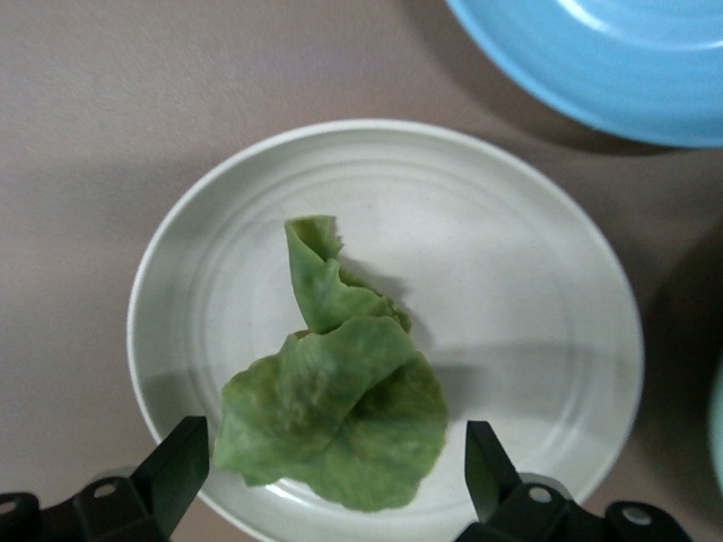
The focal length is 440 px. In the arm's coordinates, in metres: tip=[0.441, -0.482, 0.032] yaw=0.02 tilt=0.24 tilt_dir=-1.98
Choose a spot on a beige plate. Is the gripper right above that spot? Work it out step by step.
Beige plate: at (507, 294)
Going straight down, the gripper lands at: (340, 427)
Error right in the picture ~ 0.064 m
Error up in the picture ~ 0.049 m
Picture right, in the arm's axes = (cos(yaw), sin(yaw)) = (cos(0.02), sin(0.02)) = (1.000, 0.020)
Picture up, in the arm's axes = (-sin(yaw), cos(yaw)) = (-0.020, 1.000)
Move = error right * picture right + error up * picture up = 0.064 * (1.000, 0.020) + 0.049 * (-0.020, 1.000) = (0.063, 0.050) m
New position = tip + move = (0.441, -0.482) + (0.063, 0.050) = (0.504, -0.432) m
Distance to move = sqrt(0.063**2 + 0.050**2) = 0.080 m
Lined up (within 0.02 m)? 0.080 >= 0.02, so no
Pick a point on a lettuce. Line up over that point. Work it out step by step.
Lettuce: at (339, 396)
Going straight down, the gripper lands at: (340, 427)
Error right in the picture ~ 0.000 m
Error up in the picture ~ 0.015 m
Picture right, in the arm's axes = (cos(yaw), sin(yaw)) = (cos(0.02), sin(0.02)) = (1.000, 0.020)
Picture up, in the arm's axes = (-sin(yaw), cos(yaw)) = (-0.020, 1.000)
Move = error right * picture right + error up * picture up = 0.000 * (1.000, 0.020) + 0.015 * (-0.020, 1.000) = (0.000, 0.015) m
New position = tip + move = (0.441, -0.482) + (0.000, 0.015) = (0.441, -0.467) m
Distance to move = sqrt(0.000**2 + 0.015**2) = 0.015 m
Lined up before moving (within 0.02 m)? 0.015 < 0.02, so yes
